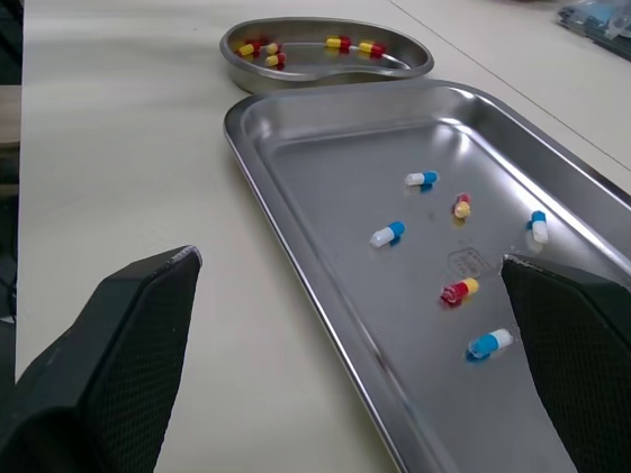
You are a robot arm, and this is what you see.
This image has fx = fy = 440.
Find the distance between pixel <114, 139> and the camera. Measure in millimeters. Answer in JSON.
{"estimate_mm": 268}

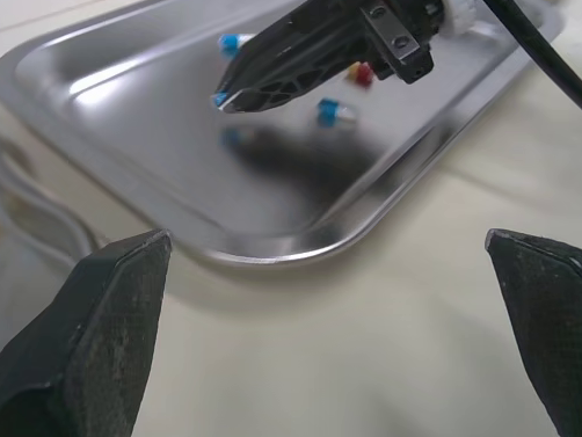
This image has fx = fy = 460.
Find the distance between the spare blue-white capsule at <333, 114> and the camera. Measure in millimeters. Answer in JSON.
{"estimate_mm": 231}

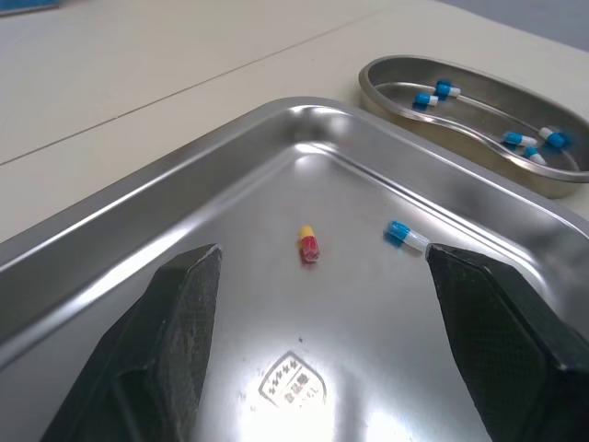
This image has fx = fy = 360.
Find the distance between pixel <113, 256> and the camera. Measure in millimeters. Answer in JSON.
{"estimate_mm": 148}

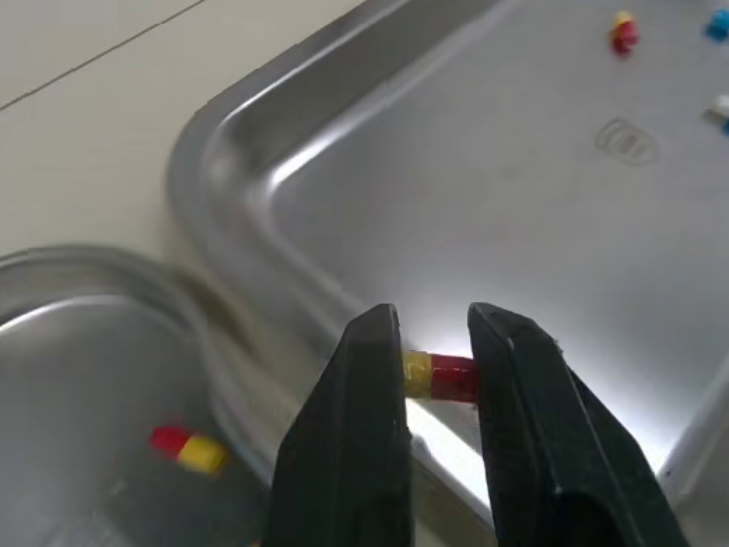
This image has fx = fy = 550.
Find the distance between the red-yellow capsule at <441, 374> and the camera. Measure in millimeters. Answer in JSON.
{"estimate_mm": 91}

